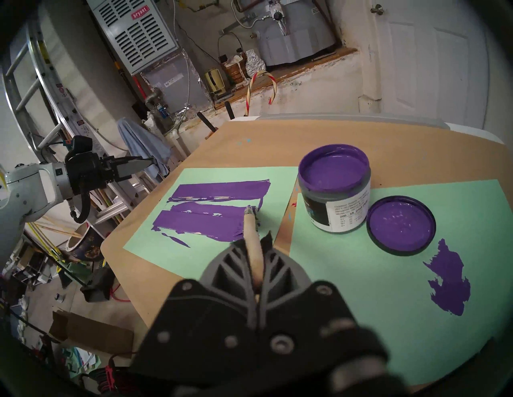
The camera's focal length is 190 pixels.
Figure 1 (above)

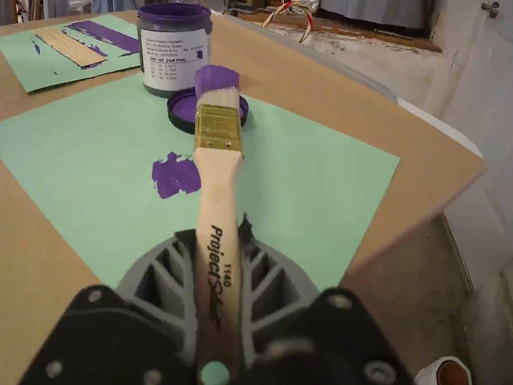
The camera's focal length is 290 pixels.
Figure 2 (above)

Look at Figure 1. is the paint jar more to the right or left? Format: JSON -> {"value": "right"}
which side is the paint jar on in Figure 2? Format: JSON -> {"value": "left"}
